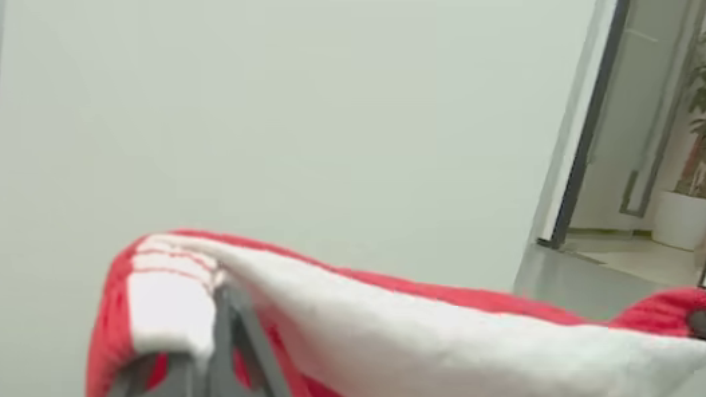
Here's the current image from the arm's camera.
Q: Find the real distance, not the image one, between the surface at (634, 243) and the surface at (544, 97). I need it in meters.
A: My estimate is 3.812 meters.
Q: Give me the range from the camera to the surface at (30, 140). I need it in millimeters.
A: Close to 619 millimeters.
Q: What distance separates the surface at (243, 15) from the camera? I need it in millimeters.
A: Around 772 millimeters.
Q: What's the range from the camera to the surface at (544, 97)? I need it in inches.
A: I'd estimate 48.0 inches.
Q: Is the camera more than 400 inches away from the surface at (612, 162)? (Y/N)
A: N
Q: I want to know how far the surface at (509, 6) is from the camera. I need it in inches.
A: 43.4 inches.
